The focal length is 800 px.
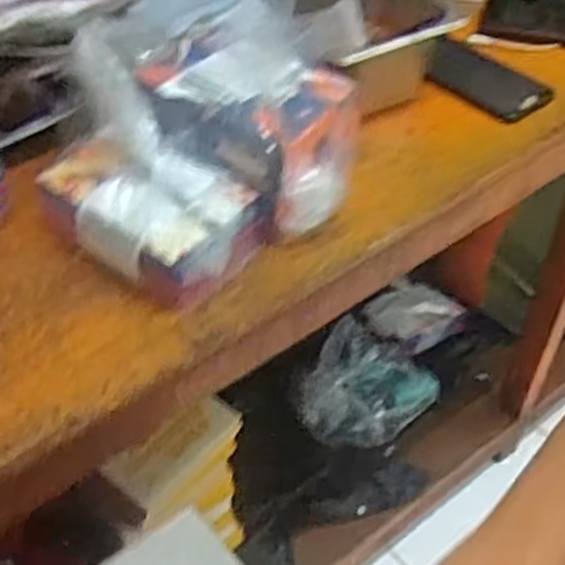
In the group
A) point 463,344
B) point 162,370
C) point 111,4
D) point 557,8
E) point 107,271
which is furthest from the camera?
point 463,344

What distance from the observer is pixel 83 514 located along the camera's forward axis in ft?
3.218

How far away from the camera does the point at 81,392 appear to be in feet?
2.100

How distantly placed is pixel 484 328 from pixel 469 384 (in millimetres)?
113

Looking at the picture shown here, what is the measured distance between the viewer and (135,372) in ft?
2.128

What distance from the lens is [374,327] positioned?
1.444 meters

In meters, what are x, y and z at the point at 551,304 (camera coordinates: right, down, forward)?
(0.518, 0.043, 1.580)

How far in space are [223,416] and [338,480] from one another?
0.399 metres

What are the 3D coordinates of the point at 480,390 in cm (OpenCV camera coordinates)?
(38.0, 20.7, 155.6)

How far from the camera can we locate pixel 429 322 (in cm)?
152.1

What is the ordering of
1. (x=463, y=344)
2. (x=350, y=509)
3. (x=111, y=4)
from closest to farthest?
(x=111, y=4) < (x=350, y=509) < (x=463, y=344)

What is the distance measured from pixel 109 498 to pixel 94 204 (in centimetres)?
44.2

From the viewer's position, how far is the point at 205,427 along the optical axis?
40.75 inches

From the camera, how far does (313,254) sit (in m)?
0.744

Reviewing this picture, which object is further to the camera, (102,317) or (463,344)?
(463,344)

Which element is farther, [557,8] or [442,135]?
[557,8]

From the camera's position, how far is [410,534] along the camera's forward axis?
1.393m

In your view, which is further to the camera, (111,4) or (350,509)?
(350,509)

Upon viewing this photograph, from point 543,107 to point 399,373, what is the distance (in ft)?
2.063

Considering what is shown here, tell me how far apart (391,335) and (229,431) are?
48.6 cm

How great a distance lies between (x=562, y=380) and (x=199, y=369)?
1.054m

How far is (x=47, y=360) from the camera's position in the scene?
0.655m

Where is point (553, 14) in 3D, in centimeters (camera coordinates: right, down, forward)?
(33.3, -32.9, 102.3)
